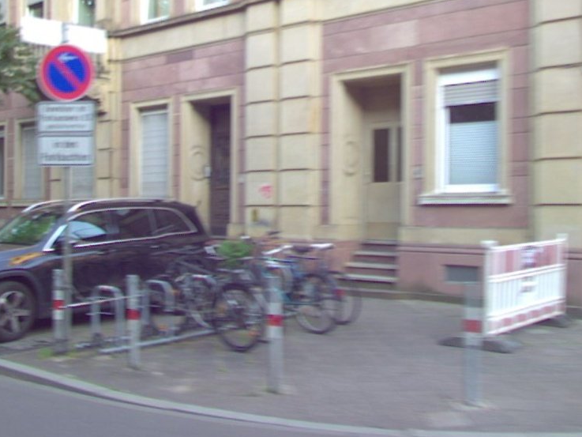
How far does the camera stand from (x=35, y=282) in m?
9.60

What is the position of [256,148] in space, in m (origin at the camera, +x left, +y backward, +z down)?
(0.62, -14.05, -1.22)

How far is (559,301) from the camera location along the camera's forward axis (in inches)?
394

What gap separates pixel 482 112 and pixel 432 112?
89.6 inches

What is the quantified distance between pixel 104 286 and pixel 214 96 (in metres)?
7.42

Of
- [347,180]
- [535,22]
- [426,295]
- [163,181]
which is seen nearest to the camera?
[535,22]

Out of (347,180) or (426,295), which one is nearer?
(426,295)

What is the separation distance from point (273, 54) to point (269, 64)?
18cm

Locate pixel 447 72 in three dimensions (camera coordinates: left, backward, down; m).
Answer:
(-2.36, -12.02, -2.15)

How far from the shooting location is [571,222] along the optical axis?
10621 mm

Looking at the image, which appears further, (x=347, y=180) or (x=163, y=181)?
(x=163, y=181)

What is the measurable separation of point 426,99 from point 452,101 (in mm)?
377

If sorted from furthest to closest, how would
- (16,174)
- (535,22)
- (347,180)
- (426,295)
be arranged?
(16,174) > (347,180) > (426,295) > (535,22)

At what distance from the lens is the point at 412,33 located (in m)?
12.3

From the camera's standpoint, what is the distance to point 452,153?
1212 centimetres

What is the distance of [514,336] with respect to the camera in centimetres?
925

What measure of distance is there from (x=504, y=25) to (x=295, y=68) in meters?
3.67

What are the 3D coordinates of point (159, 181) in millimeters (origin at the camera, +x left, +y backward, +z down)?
(2715, -16133, -746)

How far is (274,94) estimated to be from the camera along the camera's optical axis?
13.9 metres

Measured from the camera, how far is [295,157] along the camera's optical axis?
13506mm

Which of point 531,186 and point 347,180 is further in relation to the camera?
point 347,180

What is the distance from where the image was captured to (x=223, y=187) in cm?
1576

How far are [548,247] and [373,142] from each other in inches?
183
